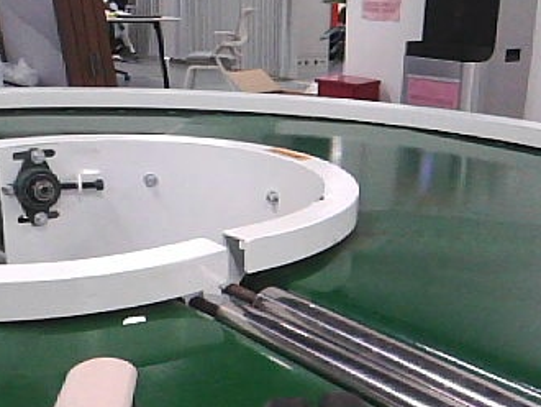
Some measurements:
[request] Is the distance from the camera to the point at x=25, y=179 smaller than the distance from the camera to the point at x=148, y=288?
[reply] No.
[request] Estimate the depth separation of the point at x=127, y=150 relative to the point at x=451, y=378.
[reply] by 62.3 cm
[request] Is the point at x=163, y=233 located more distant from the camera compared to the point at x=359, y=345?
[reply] Yes.
